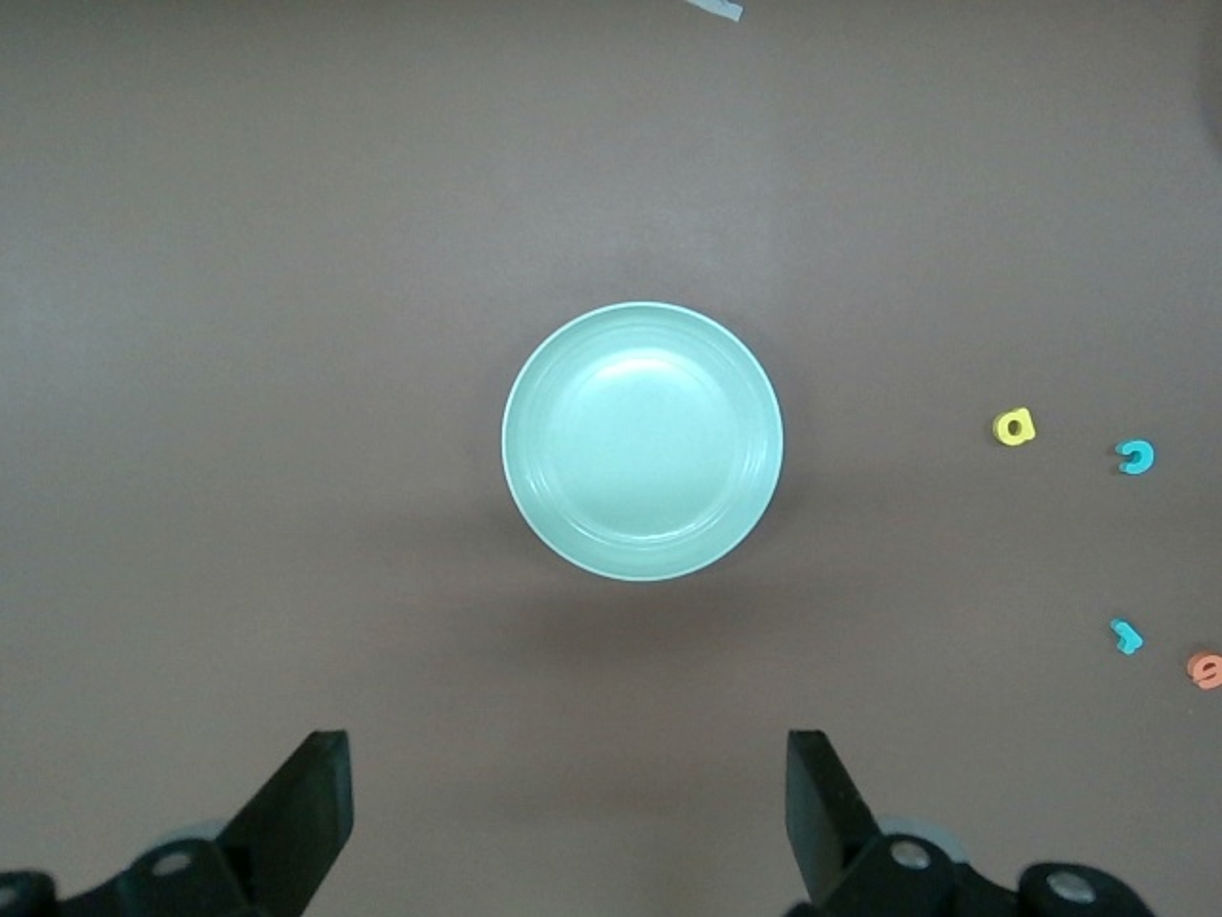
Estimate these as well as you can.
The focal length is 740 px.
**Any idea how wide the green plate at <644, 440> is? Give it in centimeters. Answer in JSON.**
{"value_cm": 19.8}

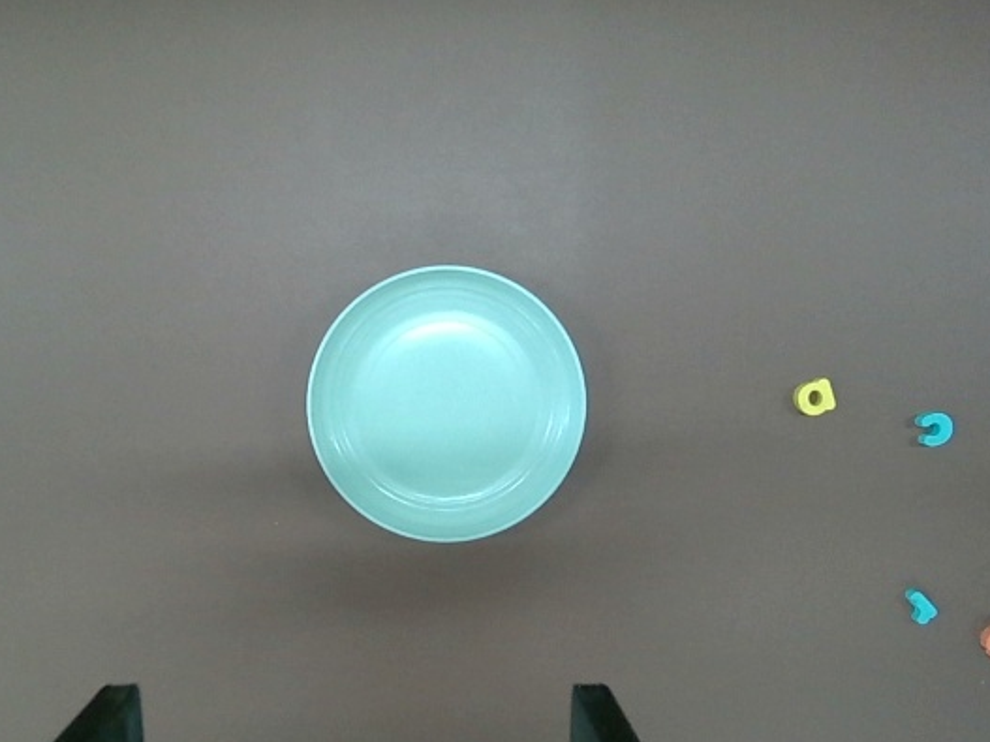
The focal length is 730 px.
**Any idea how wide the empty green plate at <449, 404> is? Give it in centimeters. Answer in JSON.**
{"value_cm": 19.7}

